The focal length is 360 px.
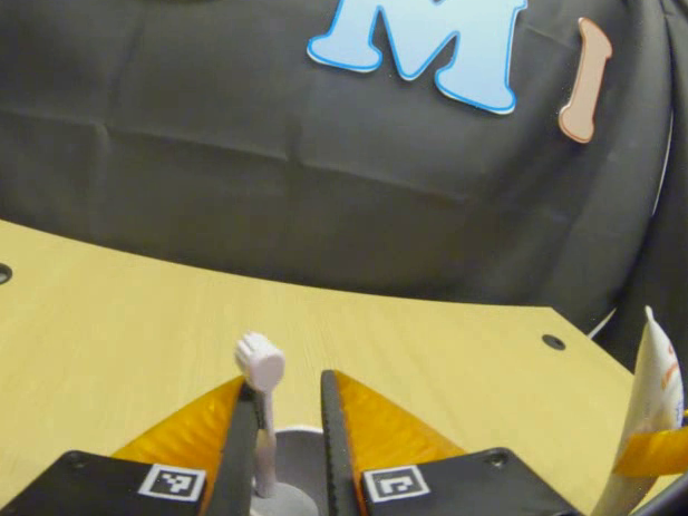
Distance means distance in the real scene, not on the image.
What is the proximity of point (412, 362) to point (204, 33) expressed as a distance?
1.997ft

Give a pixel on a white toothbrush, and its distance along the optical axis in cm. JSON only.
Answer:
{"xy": [263, 385], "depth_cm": 11.7}

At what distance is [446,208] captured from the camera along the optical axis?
63.3 cm

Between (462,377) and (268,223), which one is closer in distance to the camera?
(462,377)

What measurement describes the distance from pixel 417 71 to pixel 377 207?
0.271m

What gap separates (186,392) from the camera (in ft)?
0.961

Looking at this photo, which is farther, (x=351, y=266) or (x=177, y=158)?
(x=351, y=266)

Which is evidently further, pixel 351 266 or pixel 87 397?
pixel 351 266

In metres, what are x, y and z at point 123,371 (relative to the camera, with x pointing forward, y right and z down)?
(0.280, -0.204, 0.133)

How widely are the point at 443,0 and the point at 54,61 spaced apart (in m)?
0.676

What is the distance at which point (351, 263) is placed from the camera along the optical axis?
2.111ft

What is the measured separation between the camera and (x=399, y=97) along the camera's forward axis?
1.700 feet

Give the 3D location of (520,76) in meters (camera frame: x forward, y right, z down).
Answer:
(0.533, 0.351, -0.367)

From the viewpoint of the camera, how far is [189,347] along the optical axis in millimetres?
354

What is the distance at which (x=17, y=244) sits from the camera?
0.375 metres

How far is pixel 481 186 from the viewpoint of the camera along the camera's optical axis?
628 mm

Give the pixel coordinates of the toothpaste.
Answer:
[655, 396]

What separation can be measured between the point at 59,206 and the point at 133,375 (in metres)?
0.416

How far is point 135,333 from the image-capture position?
0.337 m

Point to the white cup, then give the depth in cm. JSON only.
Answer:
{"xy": [302, 446], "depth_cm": 20.9}
